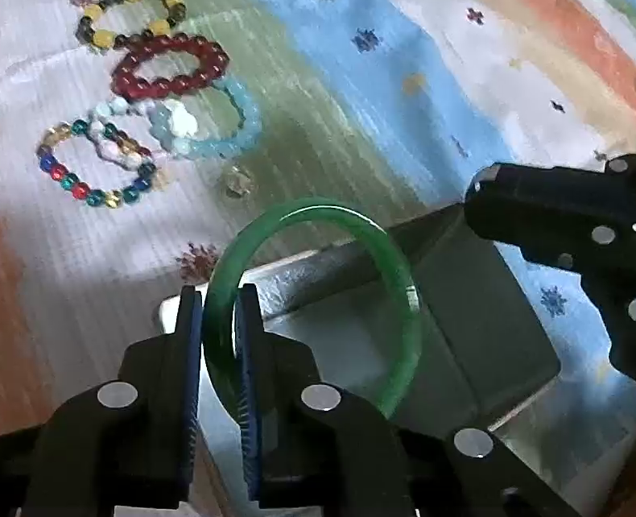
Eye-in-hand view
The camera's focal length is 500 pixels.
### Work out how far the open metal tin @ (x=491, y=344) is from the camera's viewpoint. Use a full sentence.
The open metal tin @ (x=491, y=344) appears at a camera distance of 21.8 cm.

